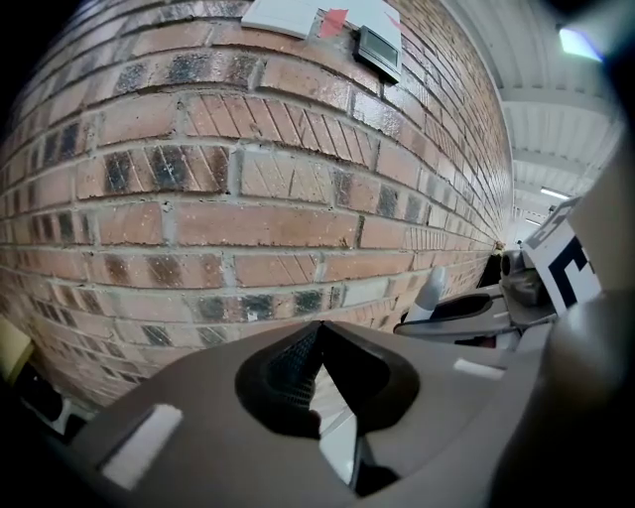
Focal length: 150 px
<question>how far away is pixel 343,151 from the camera in this shot
Reply in plain English.</question>
<answer>Depth: 17.1cm.</answer>
<question>Looking at this photo, what's the depth of pixel 201,134? Reply in plain English.</question>
<answer>Approximately 10.5cm.</answer>
<question>From the camera, how far is pixel 249,153? Reply in plain English.</question>
<answer>It's 13.4cm away.</answer>
<question>depth from camera for pixel 256,350
Reply in plain English.</question>
<answer>The camera is 6.4cm from pixel 256,350.</answer>
<question>Identify the one closer to the camera: pixel 310,144 or pixel 238,296. Reply in plain English.</question>
<answer>Pixel 310,144 is closer.</answer>
